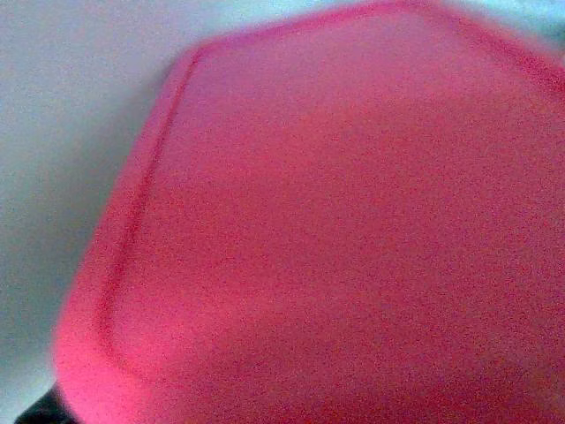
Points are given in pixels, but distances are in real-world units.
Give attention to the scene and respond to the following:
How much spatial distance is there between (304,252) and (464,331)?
0.031 meters

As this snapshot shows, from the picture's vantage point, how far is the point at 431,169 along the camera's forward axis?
7.7 centimetres

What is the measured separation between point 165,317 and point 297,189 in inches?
1.39

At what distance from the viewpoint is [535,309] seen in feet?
0.203

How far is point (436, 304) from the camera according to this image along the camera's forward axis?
0.061 m

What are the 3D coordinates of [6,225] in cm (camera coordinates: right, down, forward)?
(-7.1, 0.5, 9.0)

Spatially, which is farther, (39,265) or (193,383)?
(39,265)

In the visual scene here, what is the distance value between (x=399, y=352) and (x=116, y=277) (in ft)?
0.163

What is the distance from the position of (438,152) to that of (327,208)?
3.2 cm

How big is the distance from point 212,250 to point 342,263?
2.3 cm

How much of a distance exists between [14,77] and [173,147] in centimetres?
4.5

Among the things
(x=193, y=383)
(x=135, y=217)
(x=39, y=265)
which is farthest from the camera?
(x=39, y=265)

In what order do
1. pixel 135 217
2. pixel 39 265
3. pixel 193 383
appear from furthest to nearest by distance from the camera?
pixel 39 265 > pixel 135 217 > pixel 193 383

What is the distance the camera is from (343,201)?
0.236 ft

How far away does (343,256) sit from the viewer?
62mm

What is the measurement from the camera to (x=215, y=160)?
80mm

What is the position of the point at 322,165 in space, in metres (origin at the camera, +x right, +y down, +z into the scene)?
(0.009, -0.009, 0.079)

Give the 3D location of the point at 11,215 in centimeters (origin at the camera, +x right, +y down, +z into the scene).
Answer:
(-7.0, 0.2, 9.0)

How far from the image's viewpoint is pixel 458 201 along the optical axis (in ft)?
0.231

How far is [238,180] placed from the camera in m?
0.075

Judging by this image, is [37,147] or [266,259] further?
[37,147]

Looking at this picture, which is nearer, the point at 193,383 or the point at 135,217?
the point at 193,383

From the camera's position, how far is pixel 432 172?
2.99 inches
